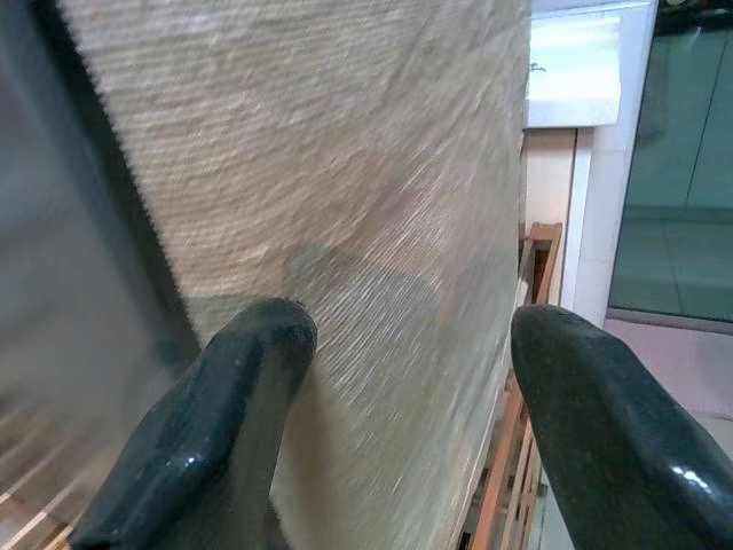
Q1. Of pixel 613,516 and pixel 533,261, which one is farther from the camera? Tell me briefly.
A1. The more distant is pixel 533,261.

Q2. Is pixel 261,492 or is pixel 306,56 the farther one from the camera? Tell me briefly.
A2. My answer is pixel 306,56.

Q3. How far is pixel 439,96 located from pixel 243,291 (centimetres)? Tell me briefly.
A3. Looks like 10.2 cm.

Q4. Depth to pixel 439,96, please. (in centimetres) Tell me briefly.
A4. 15.9 cm or so.

Q5. What's the depth to pixel 612,432 (centimetres)? Tell me briefly.
A5. I'd say 6.3 cm.

Q6. Does pixel 243,291 fall at a range of less than 6 cm from the camera?
A6. no

